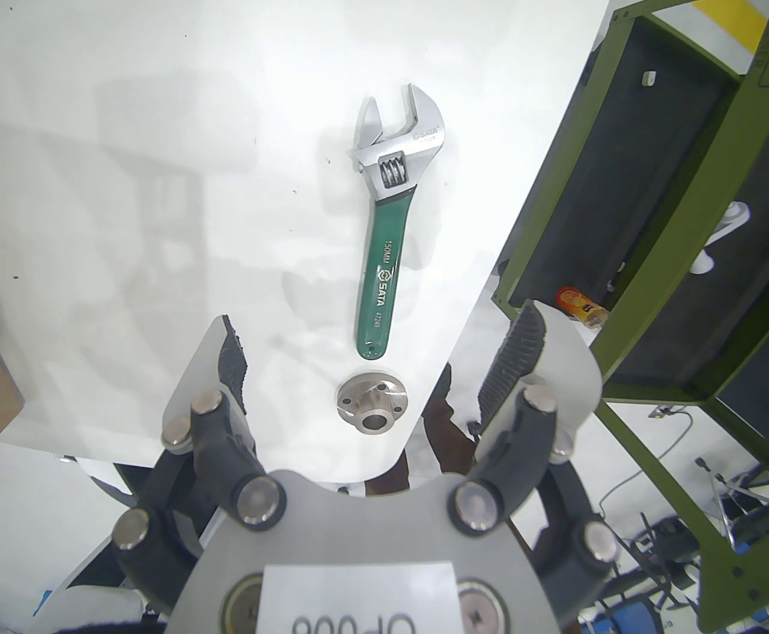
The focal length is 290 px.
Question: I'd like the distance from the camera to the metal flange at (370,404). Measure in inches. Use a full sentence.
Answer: The metal flange at (370,404) appears at a camera distance of 8.1 in.

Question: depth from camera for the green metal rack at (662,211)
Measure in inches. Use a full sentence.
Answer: From the lens, the green metal rack at (662,211) is about 26.9 in away.

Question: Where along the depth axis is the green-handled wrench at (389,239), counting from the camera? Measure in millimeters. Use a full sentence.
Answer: Looking through the camera, the green-handled wrench at (389,239) is about 153 mm away.

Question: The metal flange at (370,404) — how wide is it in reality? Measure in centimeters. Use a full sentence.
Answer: For the metal flange at (370,404), the width is 4.7 cm.

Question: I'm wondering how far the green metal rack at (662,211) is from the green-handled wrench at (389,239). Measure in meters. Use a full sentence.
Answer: From the green-handled wrench at (389,239) to the green metal rack at (662,211) it is 0.931 m.

